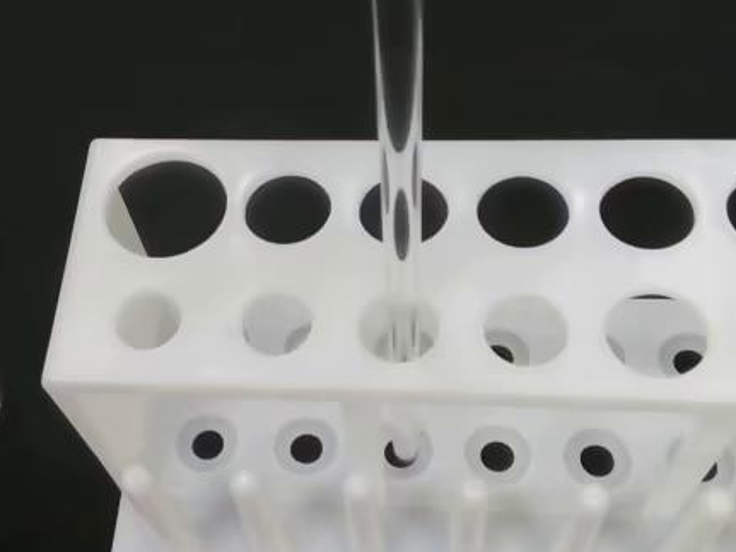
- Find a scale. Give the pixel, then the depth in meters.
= not visible
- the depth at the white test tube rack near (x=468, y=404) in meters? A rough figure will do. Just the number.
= 0.24
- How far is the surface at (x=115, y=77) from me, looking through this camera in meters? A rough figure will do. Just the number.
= 0.40
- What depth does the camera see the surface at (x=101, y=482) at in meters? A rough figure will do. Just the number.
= 0.32
